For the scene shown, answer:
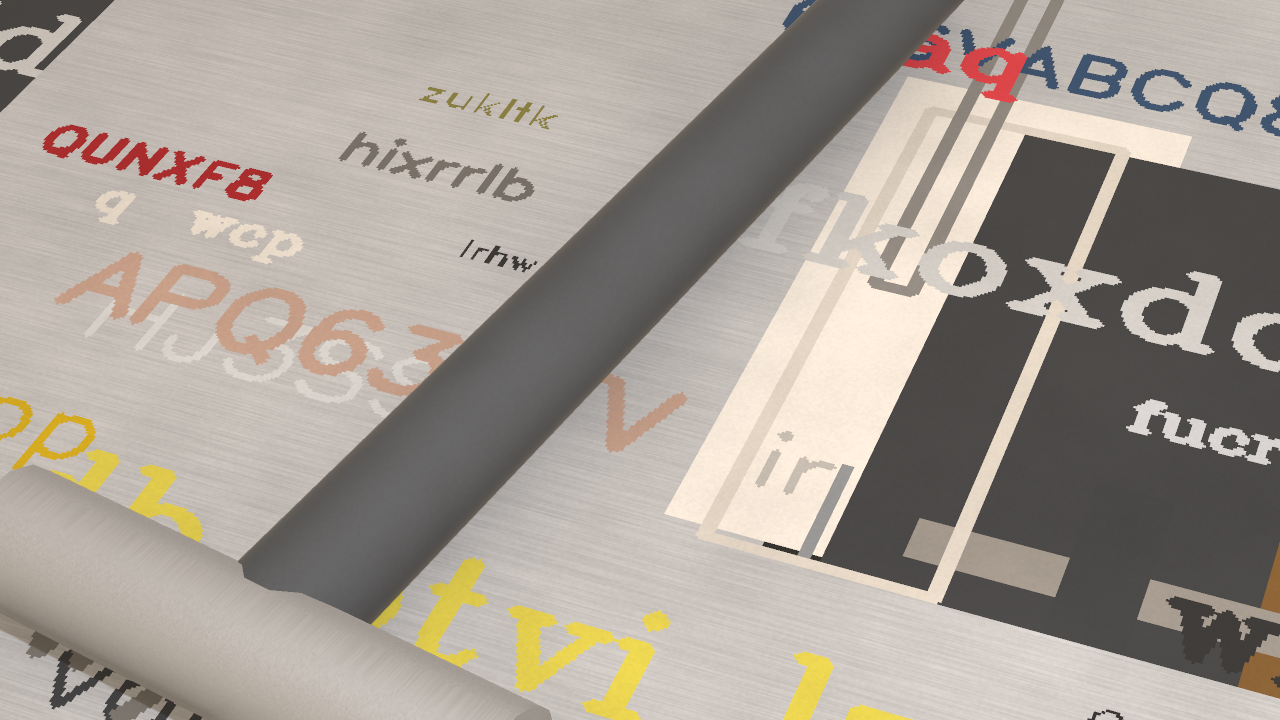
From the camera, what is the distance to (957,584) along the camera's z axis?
0.45 m

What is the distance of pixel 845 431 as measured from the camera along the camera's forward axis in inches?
19.11

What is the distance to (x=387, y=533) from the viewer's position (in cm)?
43.6

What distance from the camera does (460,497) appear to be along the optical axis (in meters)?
0.45

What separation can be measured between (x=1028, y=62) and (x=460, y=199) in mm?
141

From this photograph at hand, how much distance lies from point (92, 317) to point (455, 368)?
9.6 cm

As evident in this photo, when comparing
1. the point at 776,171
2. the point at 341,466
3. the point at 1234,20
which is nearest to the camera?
the point at 341,466

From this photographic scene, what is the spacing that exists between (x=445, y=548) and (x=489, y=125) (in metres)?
0.14

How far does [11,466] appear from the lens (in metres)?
0.48

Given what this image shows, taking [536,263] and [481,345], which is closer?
[481,345]

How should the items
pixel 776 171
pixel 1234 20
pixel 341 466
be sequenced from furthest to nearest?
pixel 1234 20 > pixel 776 171 > pixel 341 466

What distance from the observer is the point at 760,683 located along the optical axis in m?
0.44

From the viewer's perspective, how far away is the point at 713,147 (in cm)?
51.4

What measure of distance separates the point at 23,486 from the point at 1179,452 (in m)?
0.22

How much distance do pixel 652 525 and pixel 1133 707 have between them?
9.6 cm

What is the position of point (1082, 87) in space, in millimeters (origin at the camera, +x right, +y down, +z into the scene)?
(103, -63, 573)

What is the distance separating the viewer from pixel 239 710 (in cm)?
41.2

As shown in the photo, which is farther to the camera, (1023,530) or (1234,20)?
(1234,20)

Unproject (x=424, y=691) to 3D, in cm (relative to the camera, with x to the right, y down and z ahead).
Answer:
(-3.5, 5.4, 40.1)

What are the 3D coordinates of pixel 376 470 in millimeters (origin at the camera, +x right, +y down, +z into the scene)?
(-47, 20, 442)

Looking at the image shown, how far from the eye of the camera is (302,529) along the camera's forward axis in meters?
0.43

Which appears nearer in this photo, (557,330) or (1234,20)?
(557,330)

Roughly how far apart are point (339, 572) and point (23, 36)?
0.23 m
